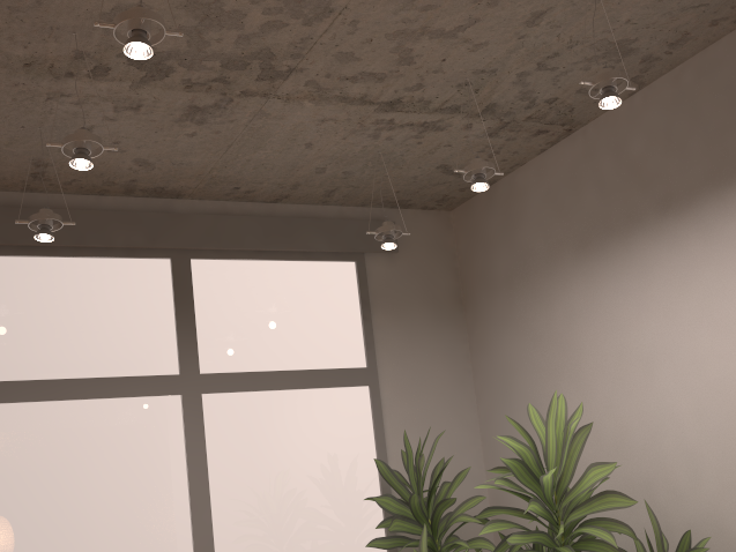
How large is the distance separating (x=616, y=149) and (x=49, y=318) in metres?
2.73

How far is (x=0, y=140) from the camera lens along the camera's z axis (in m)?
4.32

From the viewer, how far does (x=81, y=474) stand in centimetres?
469

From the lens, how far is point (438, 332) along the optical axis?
5705 millimetres

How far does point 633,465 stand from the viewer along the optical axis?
14.7 ft

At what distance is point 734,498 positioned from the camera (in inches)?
155

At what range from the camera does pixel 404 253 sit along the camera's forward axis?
5749mm

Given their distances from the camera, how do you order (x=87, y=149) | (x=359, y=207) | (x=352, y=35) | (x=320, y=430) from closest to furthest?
(x=87, y=149), (x=352, y=35), (x=320, y=430), (x=359, y=207)

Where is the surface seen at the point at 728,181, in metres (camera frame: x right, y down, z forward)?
(1.43, -0.37, 4.02)

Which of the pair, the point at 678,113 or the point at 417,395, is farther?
the point at 417,395

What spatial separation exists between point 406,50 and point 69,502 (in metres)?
2.52

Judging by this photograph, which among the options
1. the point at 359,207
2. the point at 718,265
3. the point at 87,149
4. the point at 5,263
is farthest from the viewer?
the point at 359,207

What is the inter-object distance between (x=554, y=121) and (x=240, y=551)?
253cm

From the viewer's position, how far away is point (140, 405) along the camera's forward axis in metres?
4.88

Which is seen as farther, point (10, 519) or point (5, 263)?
point (5, 263)

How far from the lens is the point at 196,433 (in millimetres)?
4958

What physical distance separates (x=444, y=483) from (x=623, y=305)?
128cm

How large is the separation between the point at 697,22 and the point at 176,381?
285 centimetres

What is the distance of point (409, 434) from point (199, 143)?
1945 millimetres

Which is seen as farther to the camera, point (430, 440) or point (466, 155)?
point (430, 440)

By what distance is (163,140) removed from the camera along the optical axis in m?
4.49

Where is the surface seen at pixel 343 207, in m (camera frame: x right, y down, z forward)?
(-0.13, -0.37, 5.66)

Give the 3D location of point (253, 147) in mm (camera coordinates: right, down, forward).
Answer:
(-515, -578, 4678)
